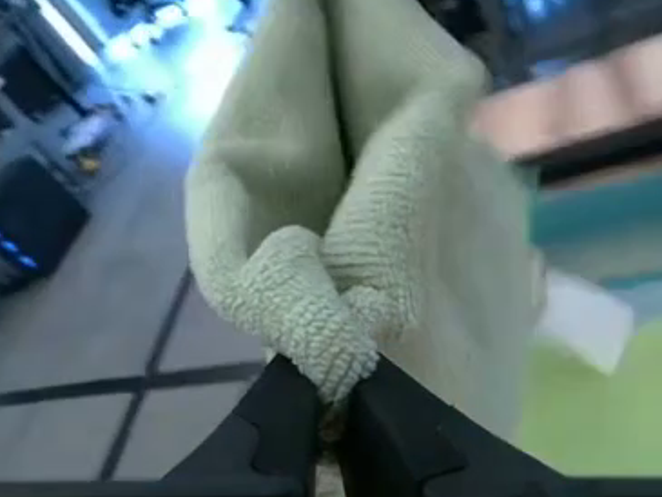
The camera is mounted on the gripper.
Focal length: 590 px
I need the depth offset of pixel (73,178) relative to the small white tag at (583,318), please. Use centimeters.
347 centimetres
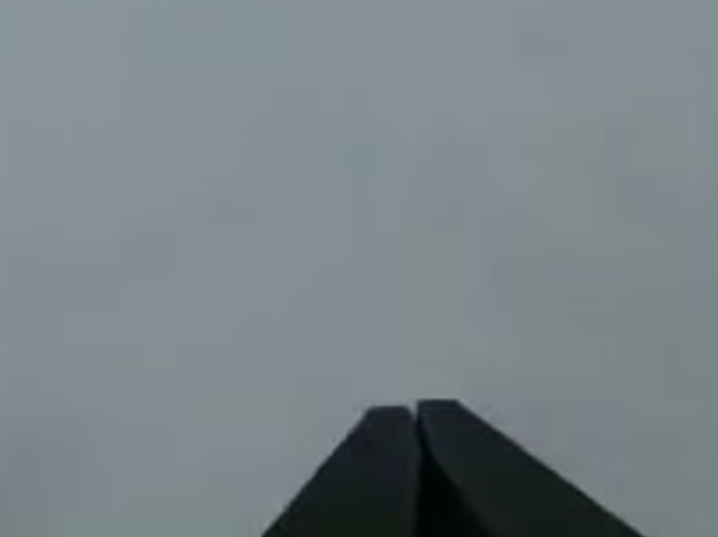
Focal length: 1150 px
I need the depth offset of pixel (196,376) relative to pixel (390,531), please. Use centimeters.
8 centimetres
